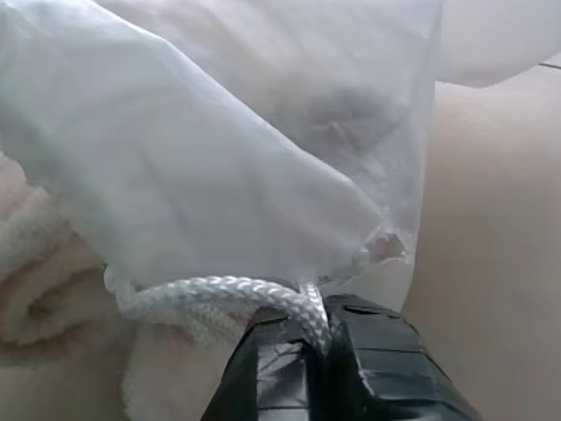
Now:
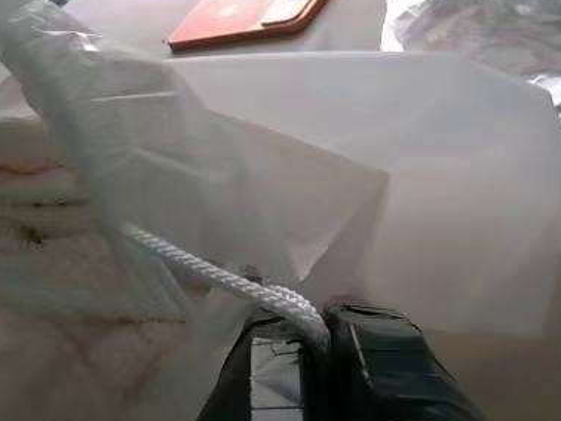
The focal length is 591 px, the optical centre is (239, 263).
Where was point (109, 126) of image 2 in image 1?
moved
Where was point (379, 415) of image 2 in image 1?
on the gripper
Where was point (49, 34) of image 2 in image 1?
moved
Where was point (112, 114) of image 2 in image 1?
moved
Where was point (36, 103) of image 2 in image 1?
moved
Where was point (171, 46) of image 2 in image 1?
out of view
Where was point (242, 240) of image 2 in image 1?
moved
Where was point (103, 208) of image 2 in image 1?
moved
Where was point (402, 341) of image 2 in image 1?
on the gripper
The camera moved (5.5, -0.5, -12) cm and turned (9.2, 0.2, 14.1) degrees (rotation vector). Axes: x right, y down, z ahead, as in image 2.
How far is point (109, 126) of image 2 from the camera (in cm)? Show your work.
Same point in image 1: it moved, so can't triangulate
Estimated depth ≈ 10.0 cm
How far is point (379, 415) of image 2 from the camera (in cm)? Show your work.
Same point in image 1: it moves with the camera, so can't triangulate
Estimated depth ≈ 6.2 cm
